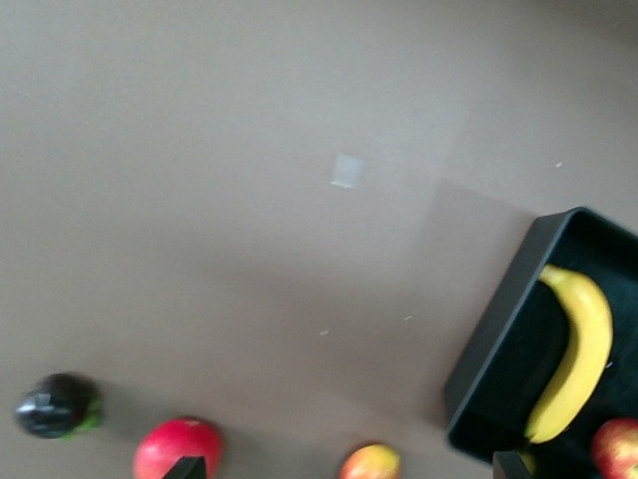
(1) Rotate this image 180 degrees: would the apple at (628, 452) then appear higher than the banana?
Solution: yes
(2) If the arm jogs its gripper a bit to the left in the camera image, does that move it toward or away from the banana?
Solution: away from
